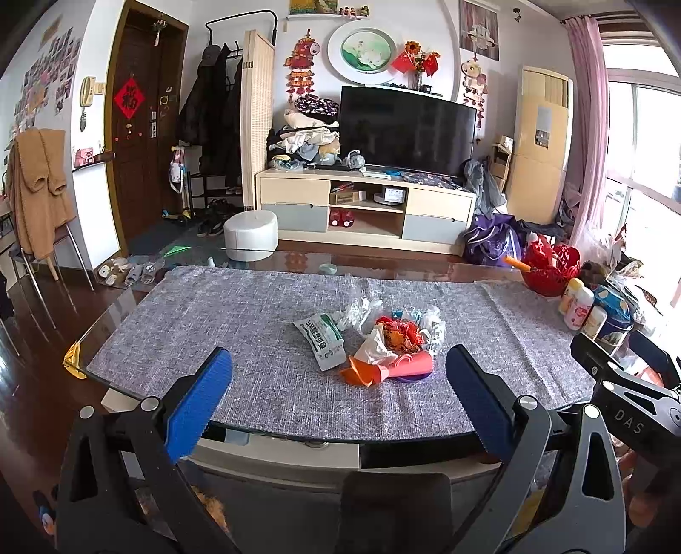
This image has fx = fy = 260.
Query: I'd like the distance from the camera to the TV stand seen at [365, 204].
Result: It's roughly 1726 mm from the lens.
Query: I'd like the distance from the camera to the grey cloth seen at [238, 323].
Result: It's roughly 451 mm from the lens.
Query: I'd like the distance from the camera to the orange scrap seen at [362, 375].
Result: It's roughly 354 mm from the lens.
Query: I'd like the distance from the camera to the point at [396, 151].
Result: It's roughly 1813 mm from the lens.
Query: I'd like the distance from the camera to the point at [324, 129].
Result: It's roughly 1680 mm from the lens.
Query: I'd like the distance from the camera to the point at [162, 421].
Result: It's roughly 55 mm from the lens.
